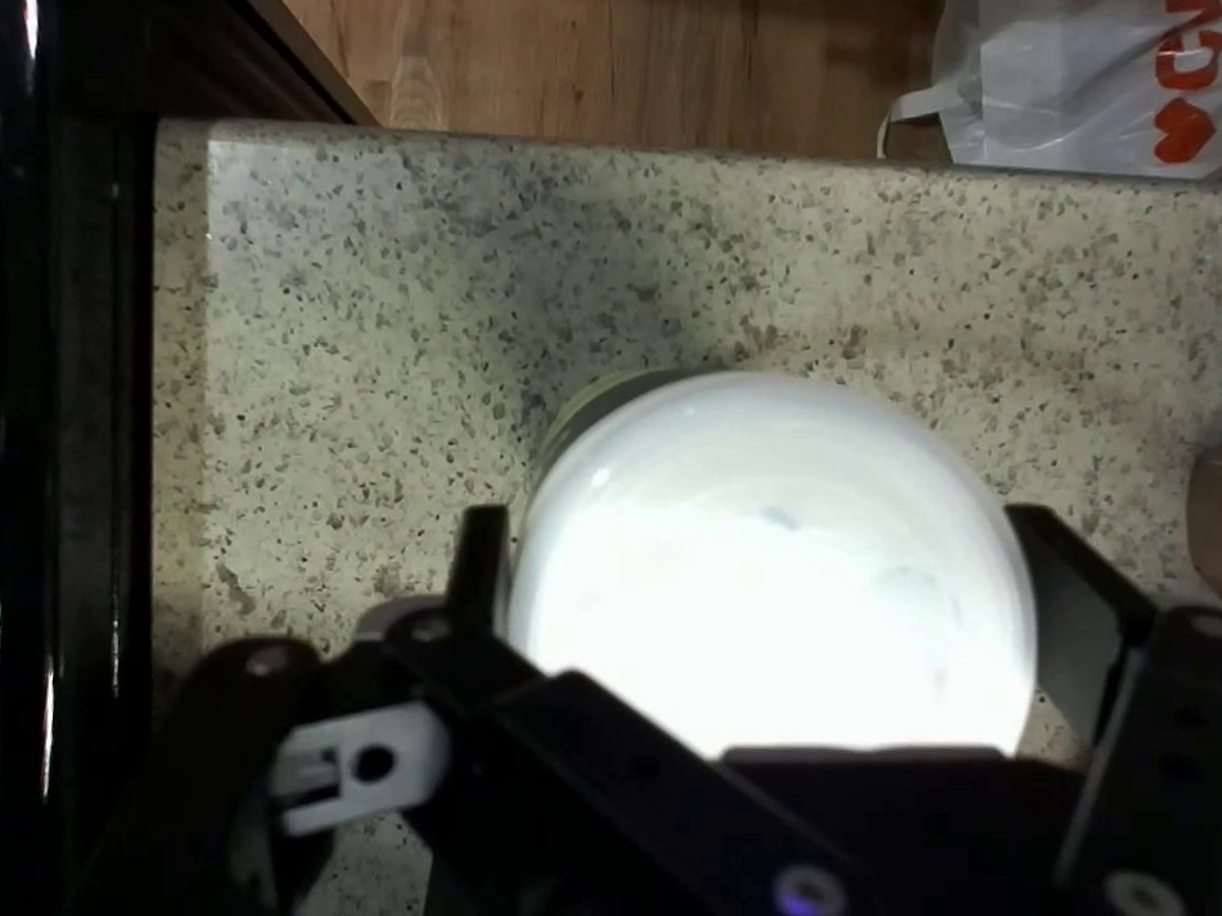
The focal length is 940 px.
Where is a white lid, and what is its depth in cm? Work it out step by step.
Position in the image: (774, 571)
Endpoints: (516, 566), (1024, 561)
Span in pixels = √((1024 - 516)² + (566 - 561)²) = 508 px
Real span ≈ 8.2 cm
Distance from the camera = focal length × real span / span in pixels = 940 × 8.2 / 508 = 15.2 cm
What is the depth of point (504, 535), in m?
0.146
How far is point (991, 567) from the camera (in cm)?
15.2
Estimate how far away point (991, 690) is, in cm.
15.2
